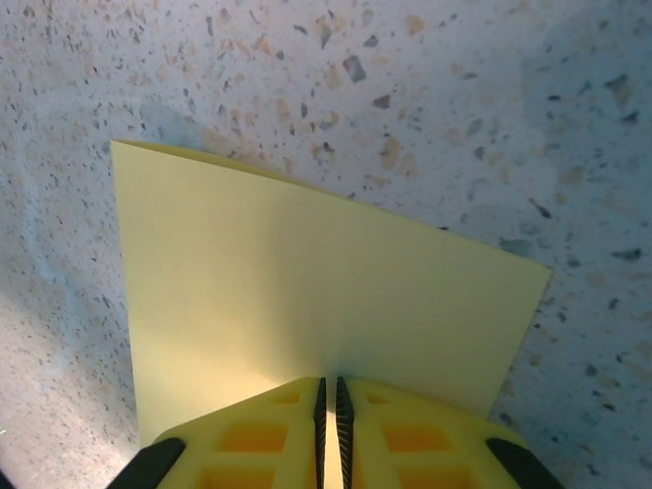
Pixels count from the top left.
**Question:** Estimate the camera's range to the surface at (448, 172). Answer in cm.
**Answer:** Roughly 6.5 cm from the viewpoint.

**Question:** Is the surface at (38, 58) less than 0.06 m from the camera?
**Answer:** no

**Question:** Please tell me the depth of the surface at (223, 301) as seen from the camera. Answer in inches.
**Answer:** I'd estimate 3.9 in.

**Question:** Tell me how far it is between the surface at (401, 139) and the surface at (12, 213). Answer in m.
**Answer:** It comes to 0.175 m.

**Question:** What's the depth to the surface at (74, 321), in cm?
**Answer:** It's about 16.4 cm away.

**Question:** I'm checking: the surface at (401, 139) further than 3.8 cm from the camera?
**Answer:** yes

